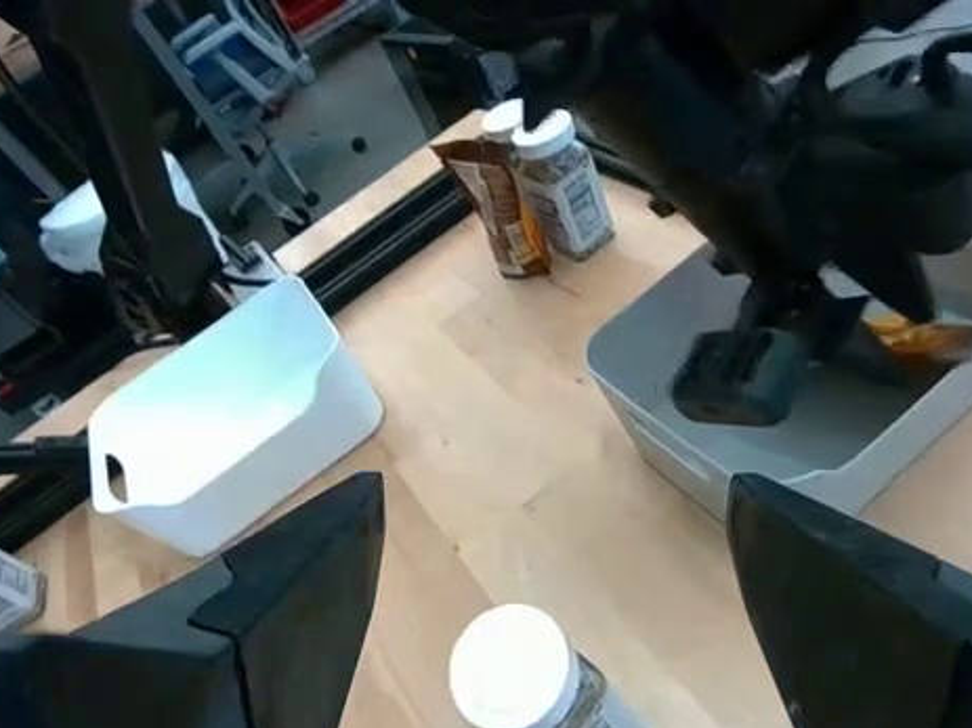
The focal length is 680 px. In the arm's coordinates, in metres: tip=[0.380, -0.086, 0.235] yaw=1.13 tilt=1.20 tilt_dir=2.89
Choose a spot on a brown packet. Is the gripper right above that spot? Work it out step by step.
Brown packet: at (502, 206)
Spot straight below the gripper: below the picture
Offset right in the picture ≈ -0.079 m
Offset up in the picture ≈ 0.388 m
Picture right, in the arm's axes = (cos(yaw), sin(yaw)) = (cos(1.13), sin(1.13)) = (0.427, 0.904)
Picture up, in the arm's axes = (-sin(yaw), cos(yaw)) = (-0.904, 0.427)
Move = offset right * picture right + offset up * picture up = -0.079 * (0.427, 0.904) + 0.388 * (-0.904, 0.427) = (-0.384, 0.094) m
Target = tip + move = (0.380, -0.086) + (-0.384, 0.094) = (-0.004, 0.008) m
Length of the move = sqrt((-0.384)^2 + 0.094^2) = 0.395 m
Lined up (within 0.02 m)? 0.395 >= 0.02, so no
